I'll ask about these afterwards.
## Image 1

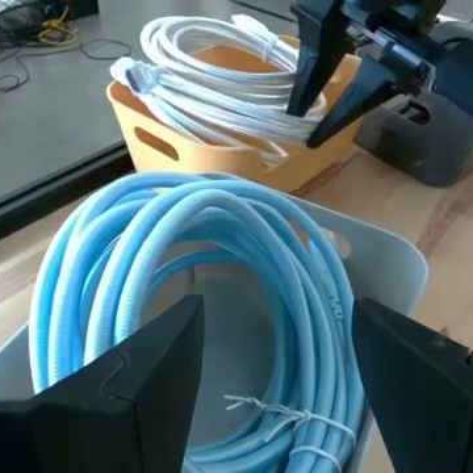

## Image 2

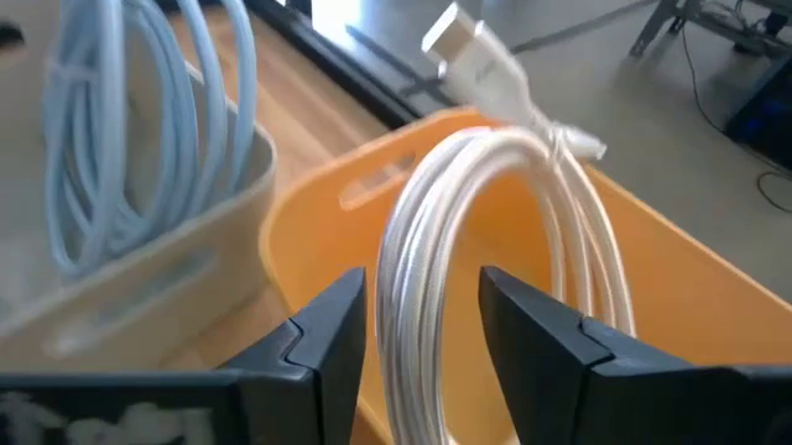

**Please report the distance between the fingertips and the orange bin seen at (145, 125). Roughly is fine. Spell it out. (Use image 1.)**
Twenty-two centimetres.

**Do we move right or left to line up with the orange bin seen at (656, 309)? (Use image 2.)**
Right.

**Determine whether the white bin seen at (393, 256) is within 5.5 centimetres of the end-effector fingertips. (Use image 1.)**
Nope.

